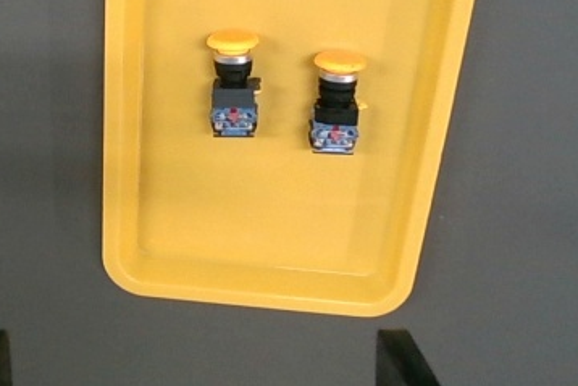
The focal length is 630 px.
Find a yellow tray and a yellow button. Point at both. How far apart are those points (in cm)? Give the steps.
Yellow tray: at (255, 222), depth ≈ 54.6 cm
Yellow button: at (226, 41), depth ≈ 46.1 cm
Gap across the image ≈ 14.8 cm
Depth gap = 54.6 - 46.1 = 8.5 cm
Distance = sqrt(gap across the image^2 + depth gap^2) = sqrt(14.8^2 + 8.5^2) = 17.1 cm
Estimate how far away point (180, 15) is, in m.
0.487
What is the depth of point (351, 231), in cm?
54.4
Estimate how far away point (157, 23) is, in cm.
48.9
